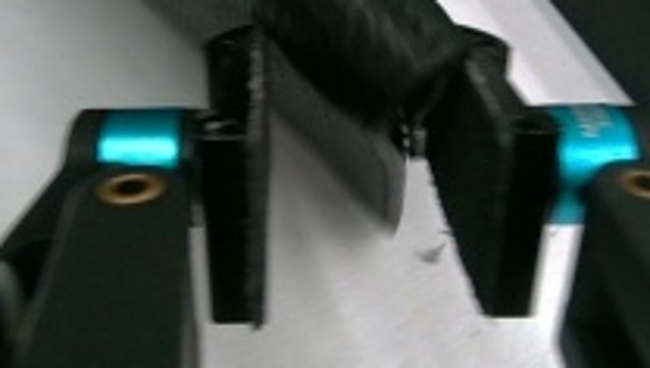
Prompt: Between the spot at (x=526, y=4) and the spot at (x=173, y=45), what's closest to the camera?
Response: The spot at (x=173, y=45).

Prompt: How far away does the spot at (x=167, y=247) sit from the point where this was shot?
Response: 6.6 centimetres.

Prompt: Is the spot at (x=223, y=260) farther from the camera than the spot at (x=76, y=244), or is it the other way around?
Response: The spot at (x=223, y=260).

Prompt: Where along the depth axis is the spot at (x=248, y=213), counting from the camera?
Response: 8.6 centimetres.

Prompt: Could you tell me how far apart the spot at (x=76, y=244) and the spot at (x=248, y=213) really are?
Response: 2.5 centimetres.

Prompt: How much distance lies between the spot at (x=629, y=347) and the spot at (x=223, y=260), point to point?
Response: 4.7 centimetres.

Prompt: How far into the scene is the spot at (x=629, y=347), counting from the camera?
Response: 7.1 centimetres.

